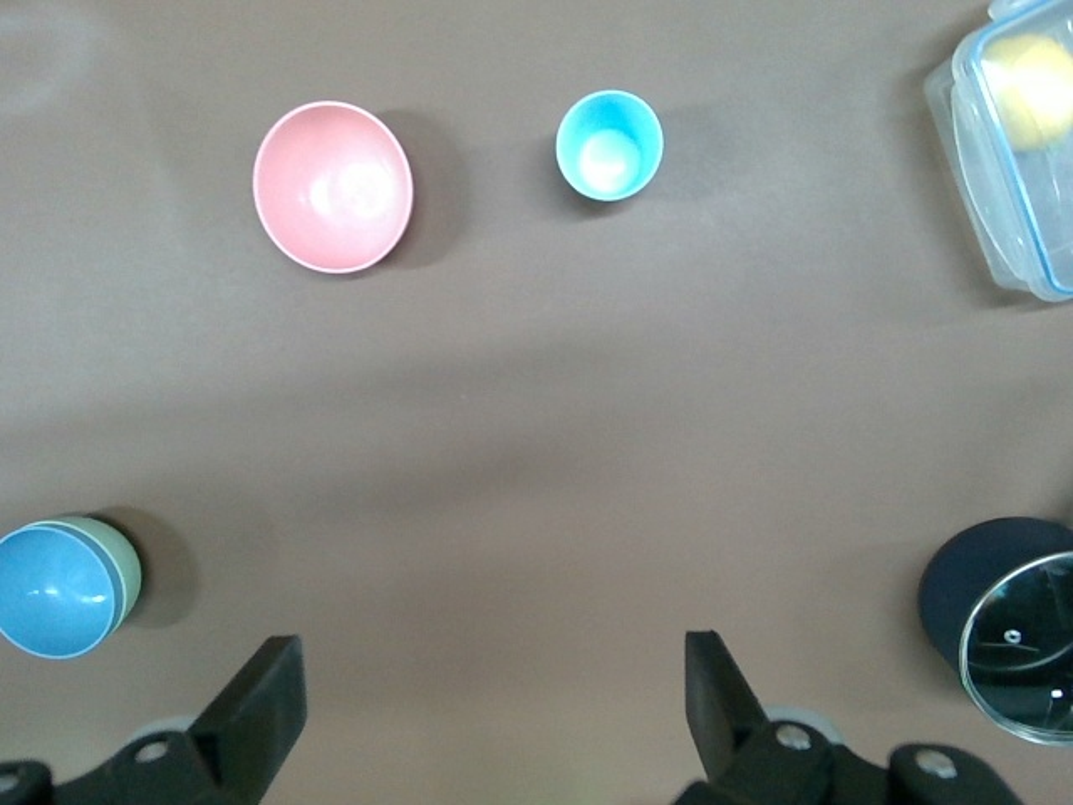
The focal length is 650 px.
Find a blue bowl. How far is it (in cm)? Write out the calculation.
Position in the image: (609, 141)
Endpoints: (557, 145), (663, 145)
Apparent size = 663 − 557 = 106 px
True size ≈ 8.0 cm
Depth = focal length × true size ÷ apparent size = 650 × 8.0 ÷ 106 = 49.1 cm
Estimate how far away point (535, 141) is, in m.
0.549
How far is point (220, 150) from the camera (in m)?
0.580
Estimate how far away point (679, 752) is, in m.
0.662
